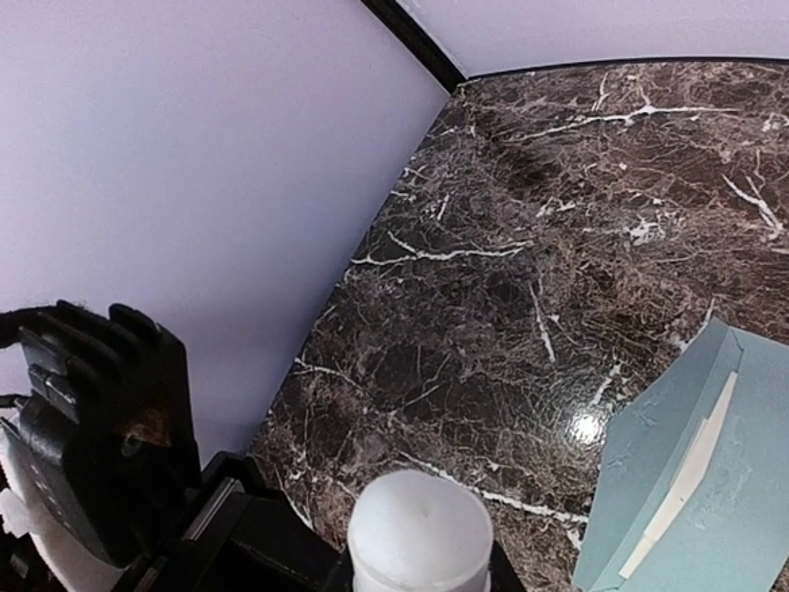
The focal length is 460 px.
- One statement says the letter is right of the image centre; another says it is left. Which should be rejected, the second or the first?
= the second
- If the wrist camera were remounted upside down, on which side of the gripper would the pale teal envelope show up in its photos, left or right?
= left
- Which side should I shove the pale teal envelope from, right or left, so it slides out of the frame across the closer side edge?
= left
